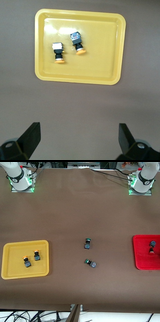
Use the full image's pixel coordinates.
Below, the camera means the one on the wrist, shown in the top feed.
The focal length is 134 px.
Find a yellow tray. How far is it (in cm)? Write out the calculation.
Pixel: (80, 78)
Edges: (34, 43), (123, 49)
Size in pixels = √((123 − 34)² + (49 − 43)²) = 89 px
Real size ≈ 33.6 cm
Depth = focal length × real size ÷ size in pixels = 134 × 33.6 ÷ 89 = 50.6 cm
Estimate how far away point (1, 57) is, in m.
0.538
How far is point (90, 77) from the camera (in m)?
0.546
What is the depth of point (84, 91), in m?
0.556
